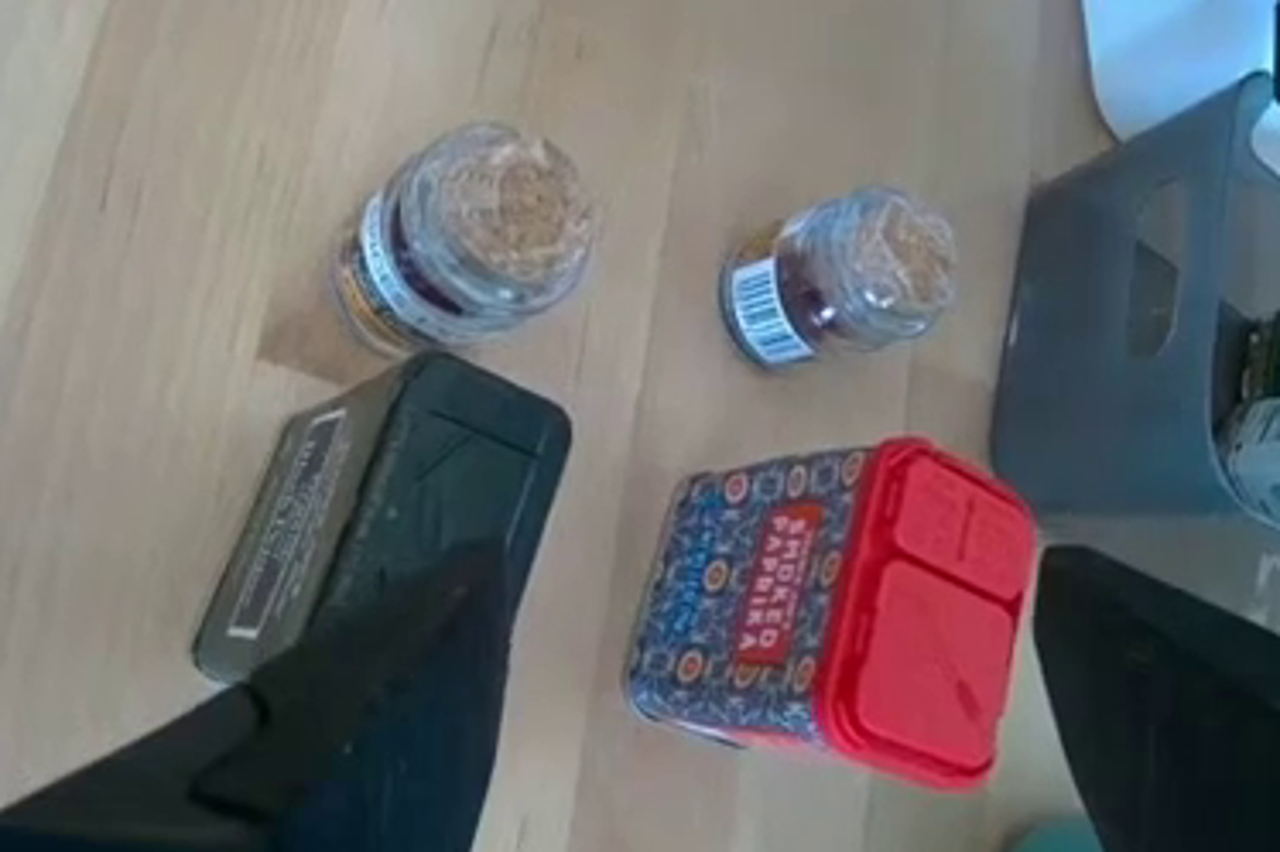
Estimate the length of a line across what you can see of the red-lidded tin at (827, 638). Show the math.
Physical size: about 6.4 cm
Endpoints: (803, 748), (872, 444)
Size in the image = sqrt((872 - 803)^2 + (748 - 444)^2) = 312 px
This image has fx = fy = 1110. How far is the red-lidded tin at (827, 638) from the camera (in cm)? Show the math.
Depth = focal length * physical size / size in the image = 1110 * 6.4 / 312 = 22.8 cm
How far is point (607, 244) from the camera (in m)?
0.290
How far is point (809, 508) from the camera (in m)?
0.246
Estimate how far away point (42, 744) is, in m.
0.206
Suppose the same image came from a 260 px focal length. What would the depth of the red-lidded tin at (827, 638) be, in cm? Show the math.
Depth = focal length * physical size / size in the image = 260 * 6.4 / 312 = 5.3 cm
